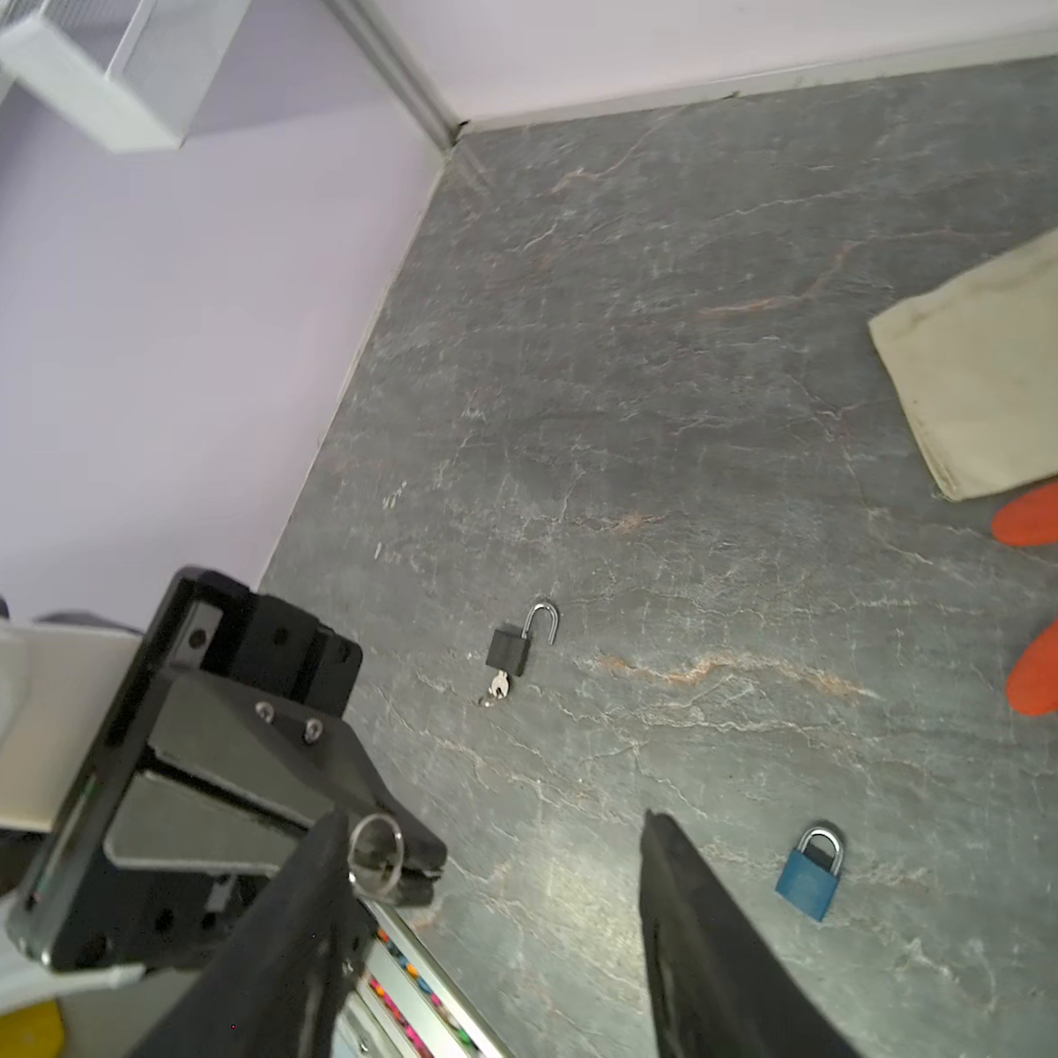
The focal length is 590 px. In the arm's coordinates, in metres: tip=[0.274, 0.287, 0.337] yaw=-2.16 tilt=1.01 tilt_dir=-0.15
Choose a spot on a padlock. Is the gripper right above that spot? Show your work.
Padlock: pixel (809, 879)
Going straight down, the gripper lands at: (802, 800)
Gap right in the picture ≈ -0.002 m
Gap up in the picture ≈ -0.036 m
Picture right, in the arm's axes = (cos(yaw), sin(yaw)) = (cos(-2.16), sin(-2.16)) = (-0.556, -0.831)
Picture up, in the arm's axes = (-sin(yaw), cos(yaw)) = (0.831, -0.556)
Move = gap right · picture right + gap up · picture up = -0.002 · (-0.556, -0.831) + (-0.036) · (0.831, -0.556) = (-0.029, 0.022) m
Goal = tip + move = (0.274, 0.287) + (-0.029, 0.022) = (0.245, 0.309) m
Distance to move = √((-0.029)² + 0.022²) = 0.036 m
Lined up (within 0.02 m)? 0.036 ≥ 0.02, so no
